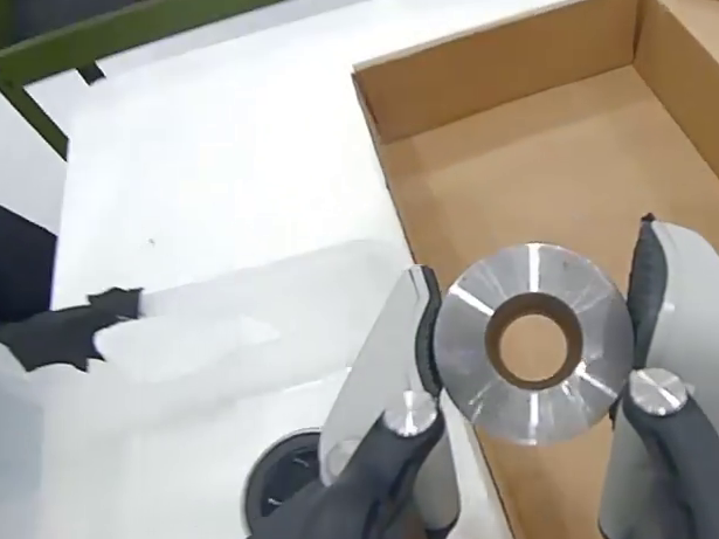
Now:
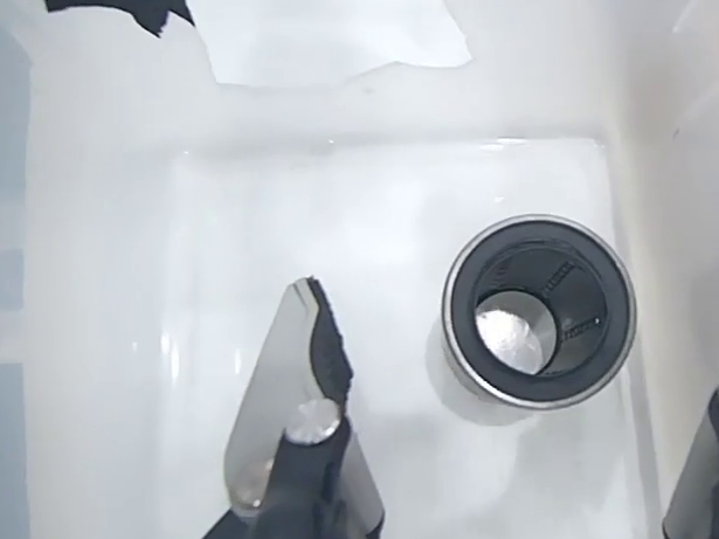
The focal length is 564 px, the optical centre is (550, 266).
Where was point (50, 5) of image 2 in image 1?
[27, 369]
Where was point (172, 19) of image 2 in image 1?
[91, 361]
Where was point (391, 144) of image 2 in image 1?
[268, 394]
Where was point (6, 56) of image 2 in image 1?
[3, 405]
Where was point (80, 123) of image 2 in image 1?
[63, 429]
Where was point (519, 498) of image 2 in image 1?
out of view
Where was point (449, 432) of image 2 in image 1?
out of view
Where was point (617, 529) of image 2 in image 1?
out of view
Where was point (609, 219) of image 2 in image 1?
hidden
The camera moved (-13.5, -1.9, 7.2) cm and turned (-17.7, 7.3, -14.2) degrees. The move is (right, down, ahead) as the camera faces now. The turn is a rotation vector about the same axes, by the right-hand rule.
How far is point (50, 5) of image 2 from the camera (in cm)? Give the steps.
Same point in image 1: (27, 369)
Lens distortion: too large to triangulate
Depth ≈ 13.8 cm
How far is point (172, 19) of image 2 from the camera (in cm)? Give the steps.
Same point in image 1: (91, 361)
Lens distortion: too large to triangulate
Depth ≈ 14.9 cm
